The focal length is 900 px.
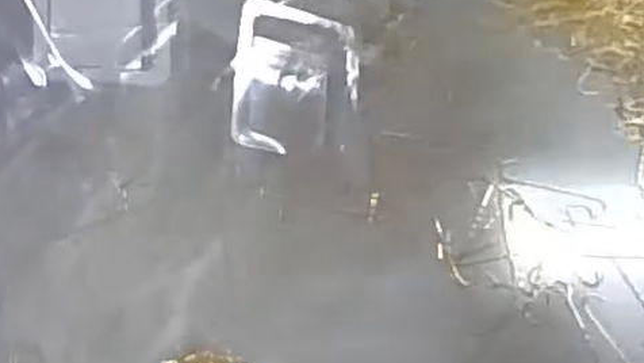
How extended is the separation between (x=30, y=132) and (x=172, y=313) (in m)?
0.139

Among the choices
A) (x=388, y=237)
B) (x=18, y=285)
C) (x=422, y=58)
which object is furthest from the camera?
(x=422, y=58)

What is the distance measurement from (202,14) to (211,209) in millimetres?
137

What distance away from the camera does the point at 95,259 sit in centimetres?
47.7

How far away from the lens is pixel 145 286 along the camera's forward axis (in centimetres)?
47.1

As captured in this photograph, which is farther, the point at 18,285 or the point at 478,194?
the point at 478,194

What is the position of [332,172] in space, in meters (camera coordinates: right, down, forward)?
(0.005, -0.005, 0.522)

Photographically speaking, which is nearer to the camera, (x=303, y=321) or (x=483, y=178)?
(x=303, y=321)

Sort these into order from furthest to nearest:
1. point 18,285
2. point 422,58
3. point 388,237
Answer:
point 422,58
point 388,237
point 18,285

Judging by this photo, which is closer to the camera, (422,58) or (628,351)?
(628,351)

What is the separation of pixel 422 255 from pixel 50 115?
0.745 feet

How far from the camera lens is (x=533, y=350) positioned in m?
0.490

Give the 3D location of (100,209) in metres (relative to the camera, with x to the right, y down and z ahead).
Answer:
(-0.124, 0.016, 0.493)

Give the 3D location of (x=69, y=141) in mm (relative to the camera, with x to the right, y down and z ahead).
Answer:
(-147, -23, 511)

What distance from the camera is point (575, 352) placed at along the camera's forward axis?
491 millimetres

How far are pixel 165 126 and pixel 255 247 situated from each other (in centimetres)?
9.4

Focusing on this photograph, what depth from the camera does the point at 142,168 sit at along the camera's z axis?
1.677ft

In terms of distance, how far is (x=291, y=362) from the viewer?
0.467m

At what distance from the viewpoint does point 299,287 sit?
1.606ft

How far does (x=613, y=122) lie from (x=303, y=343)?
10.01 inches

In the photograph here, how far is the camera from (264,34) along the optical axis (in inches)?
20.54

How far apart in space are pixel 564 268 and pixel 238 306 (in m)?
0.184

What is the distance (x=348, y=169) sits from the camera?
52.4 cm
